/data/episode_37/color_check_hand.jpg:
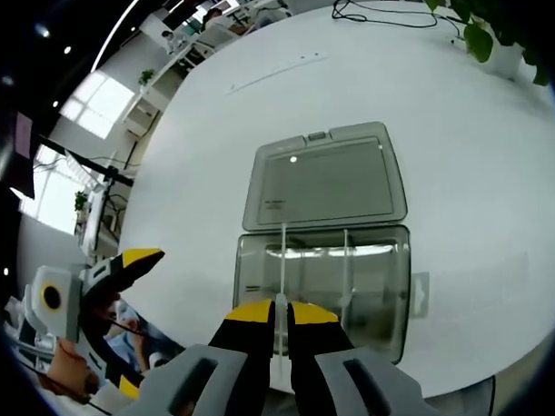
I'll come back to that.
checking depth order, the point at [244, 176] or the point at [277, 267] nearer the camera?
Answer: point at [277, 267]
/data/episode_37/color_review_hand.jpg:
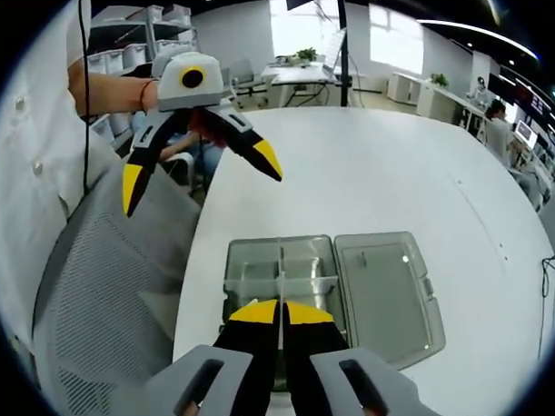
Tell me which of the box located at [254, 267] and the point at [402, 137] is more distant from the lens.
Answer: point at [402, 137]
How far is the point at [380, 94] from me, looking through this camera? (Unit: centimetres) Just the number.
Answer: 375.8
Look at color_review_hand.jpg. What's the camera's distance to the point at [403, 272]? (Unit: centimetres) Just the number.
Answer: 18.6
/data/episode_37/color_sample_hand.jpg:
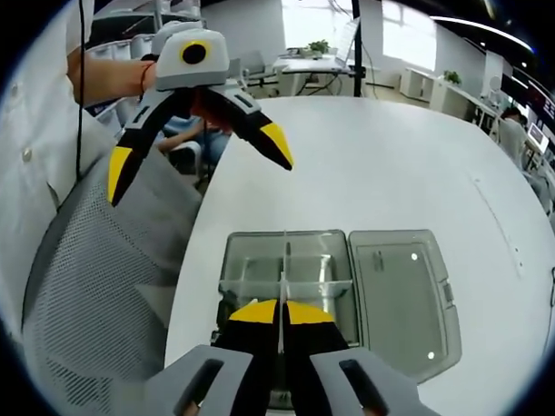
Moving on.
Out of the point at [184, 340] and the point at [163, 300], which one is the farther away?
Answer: point at [163, 300]
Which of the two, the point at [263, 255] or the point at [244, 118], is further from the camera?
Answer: point at [263, 255]
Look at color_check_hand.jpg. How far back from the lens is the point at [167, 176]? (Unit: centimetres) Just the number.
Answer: 43.5
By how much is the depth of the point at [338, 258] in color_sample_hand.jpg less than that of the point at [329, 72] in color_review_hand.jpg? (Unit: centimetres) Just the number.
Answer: 49.9
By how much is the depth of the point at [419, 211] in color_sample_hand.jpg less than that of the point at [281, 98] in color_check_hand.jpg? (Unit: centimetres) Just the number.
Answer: 8.1
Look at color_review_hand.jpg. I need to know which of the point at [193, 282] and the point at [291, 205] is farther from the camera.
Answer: point at [291, 205]
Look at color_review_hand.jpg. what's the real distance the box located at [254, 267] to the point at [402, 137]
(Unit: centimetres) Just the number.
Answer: 56.2
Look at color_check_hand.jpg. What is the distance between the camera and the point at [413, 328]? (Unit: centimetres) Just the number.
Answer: 12.3
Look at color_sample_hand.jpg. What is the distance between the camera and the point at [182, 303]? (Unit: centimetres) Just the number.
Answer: 18.6
